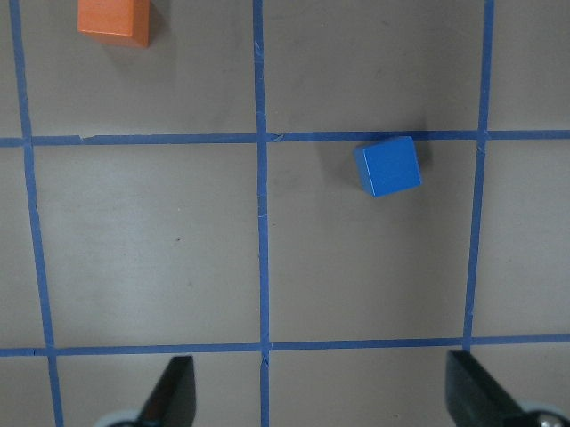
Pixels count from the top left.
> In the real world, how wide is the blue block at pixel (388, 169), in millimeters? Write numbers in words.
fifty-seven millimetres
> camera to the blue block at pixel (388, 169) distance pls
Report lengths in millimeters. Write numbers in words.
four hundred one millimetres
